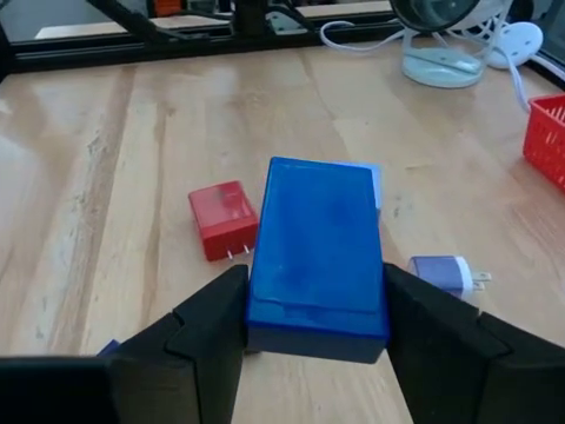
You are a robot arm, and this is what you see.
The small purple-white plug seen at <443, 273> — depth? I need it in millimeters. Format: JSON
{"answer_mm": 246}
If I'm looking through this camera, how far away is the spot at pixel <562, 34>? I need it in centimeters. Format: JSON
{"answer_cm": 267.9}
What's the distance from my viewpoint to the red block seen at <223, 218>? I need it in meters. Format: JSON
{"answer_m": 0.284}
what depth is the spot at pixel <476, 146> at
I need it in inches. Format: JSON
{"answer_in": 15.4}
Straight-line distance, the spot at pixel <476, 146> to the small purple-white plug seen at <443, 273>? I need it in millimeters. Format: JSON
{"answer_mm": 203}
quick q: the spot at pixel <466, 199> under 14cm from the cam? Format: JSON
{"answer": false}
